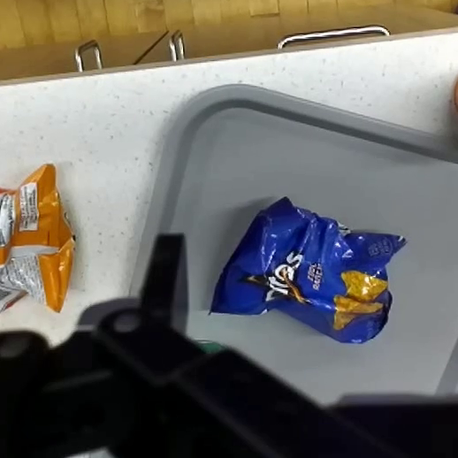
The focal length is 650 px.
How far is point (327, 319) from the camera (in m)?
0.514
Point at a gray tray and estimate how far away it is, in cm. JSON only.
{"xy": [263, 145], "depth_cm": 50.9}
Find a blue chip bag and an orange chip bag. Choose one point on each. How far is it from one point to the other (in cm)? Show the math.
Blue chip bag: at (306, 269), depth ≈ 50.0 cm
Orange chip bag: at (15, 242), depth ≈ 48.5 cm
Offset in the image plane ≈ 22.0 cm
Depth offset = 50.0 − 48.5 = 1.5 cm
Distance = √(offset in the image plane² + depth offset²) = √(22.0² + 1.5²) = 22.1 cm
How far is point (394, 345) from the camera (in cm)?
56.3
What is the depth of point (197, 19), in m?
1.369
